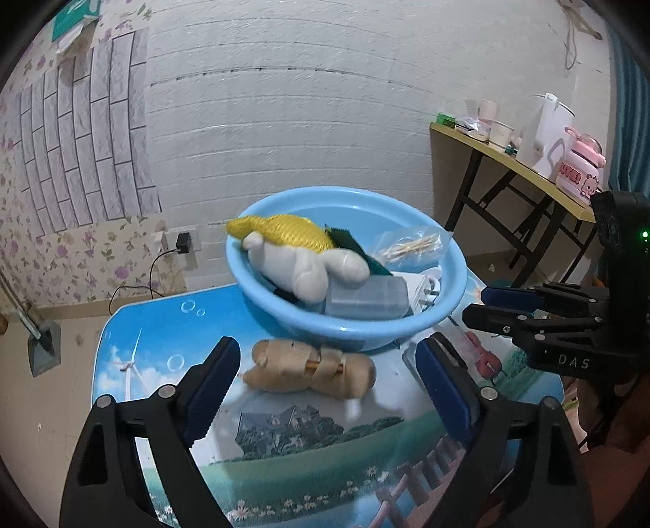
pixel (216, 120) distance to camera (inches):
21.0
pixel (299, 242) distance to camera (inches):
7.1
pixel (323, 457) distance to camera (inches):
6.7
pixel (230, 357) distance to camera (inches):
3.6
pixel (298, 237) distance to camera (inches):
7.1
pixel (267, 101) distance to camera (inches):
21.4
